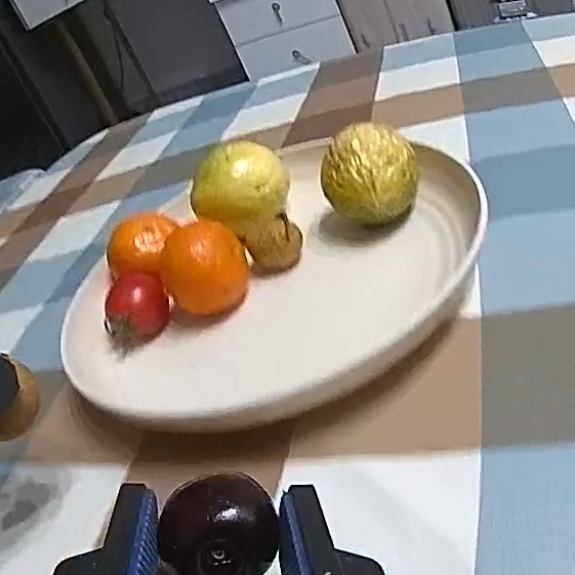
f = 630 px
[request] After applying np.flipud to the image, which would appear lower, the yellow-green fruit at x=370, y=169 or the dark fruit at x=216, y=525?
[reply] the yellow-green fruit
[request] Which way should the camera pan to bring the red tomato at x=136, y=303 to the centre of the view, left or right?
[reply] left
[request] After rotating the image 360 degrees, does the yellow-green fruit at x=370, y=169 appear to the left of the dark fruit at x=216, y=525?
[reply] no
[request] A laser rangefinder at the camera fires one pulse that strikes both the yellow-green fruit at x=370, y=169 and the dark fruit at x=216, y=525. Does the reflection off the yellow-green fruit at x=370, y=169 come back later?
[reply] yes
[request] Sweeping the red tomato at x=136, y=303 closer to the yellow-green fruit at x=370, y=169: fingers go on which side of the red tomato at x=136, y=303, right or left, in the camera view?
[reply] left
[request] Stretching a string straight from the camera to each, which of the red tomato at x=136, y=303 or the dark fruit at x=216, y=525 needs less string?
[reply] the dark fruit
